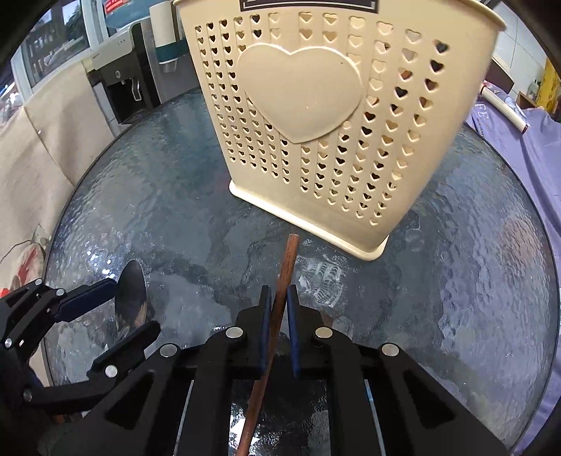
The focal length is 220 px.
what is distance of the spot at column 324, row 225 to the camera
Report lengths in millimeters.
142
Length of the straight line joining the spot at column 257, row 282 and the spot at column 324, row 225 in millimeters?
58
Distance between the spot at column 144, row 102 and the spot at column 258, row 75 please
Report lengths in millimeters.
811
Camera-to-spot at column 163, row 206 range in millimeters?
177
